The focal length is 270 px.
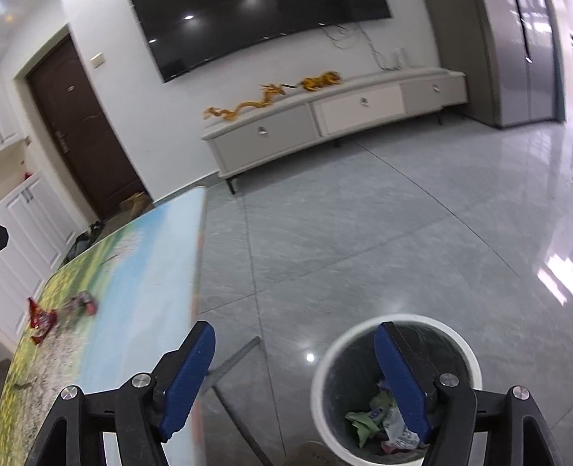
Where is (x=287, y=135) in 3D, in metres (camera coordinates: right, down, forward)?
(0.001, -0.568, 1.507)

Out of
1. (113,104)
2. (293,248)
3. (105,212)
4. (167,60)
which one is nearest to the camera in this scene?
(293,248)

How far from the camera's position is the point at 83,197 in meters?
2.196

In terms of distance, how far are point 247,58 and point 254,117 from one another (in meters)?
0.474

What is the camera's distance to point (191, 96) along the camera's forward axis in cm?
152.3

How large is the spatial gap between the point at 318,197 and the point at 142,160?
129.0 centimetres

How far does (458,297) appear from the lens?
25.36 inches

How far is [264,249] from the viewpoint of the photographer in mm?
1104

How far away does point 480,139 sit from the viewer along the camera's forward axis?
1315 millimetres

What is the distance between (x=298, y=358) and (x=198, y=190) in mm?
494

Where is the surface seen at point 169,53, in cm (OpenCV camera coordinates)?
(-70.6, -110.3, 126.8)

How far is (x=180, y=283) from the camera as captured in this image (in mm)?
318

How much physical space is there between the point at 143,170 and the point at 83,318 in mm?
1669

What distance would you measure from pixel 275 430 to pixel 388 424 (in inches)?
11.39

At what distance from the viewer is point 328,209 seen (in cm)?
118.5

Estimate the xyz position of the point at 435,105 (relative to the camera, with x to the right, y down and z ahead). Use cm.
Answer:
(100.1, -89.6, 151.0)

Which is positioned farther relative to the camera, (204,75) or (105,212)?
(105,212)

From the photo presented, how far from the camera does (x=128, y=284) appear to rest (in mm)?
360

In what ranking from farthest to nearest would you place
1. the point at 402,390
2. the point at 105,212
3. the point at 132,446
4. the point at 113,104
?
the point at 105,212 > the point at 113,104 > the point at 402,390 > the point at 132,446

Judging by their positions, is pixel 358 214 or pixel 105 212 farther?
pixel 105 212

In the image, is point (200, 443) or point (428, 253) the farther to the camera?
point (428, 253)

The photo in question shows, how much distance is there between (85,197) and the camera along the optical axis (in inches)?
87.85

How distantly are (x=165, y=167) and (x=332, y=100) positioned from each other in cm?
119.9
